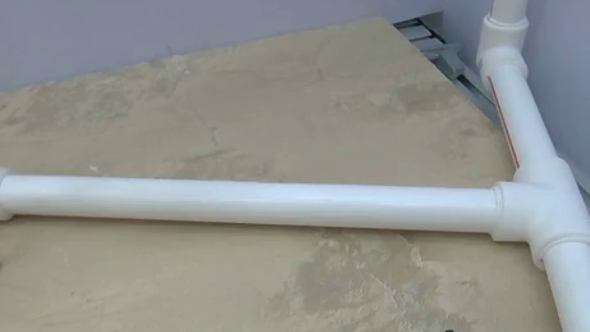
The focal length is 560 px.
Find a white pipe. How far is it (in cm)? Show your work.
Location: (454, 209)
Edges: (247, 223), (248, 182)
Span in pixels = √((248 - 247)² + (223 - 182)²) = 41 px
Actual span ≈ 2.5 cm
Distance from the camera = focal length · actual span / span in pixels = 560 · 2.5 / 41 = 34.1 cm
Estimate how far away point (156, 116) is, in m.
0.442
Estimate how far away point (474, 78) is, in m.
0.477
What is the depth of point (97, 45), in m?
0.483
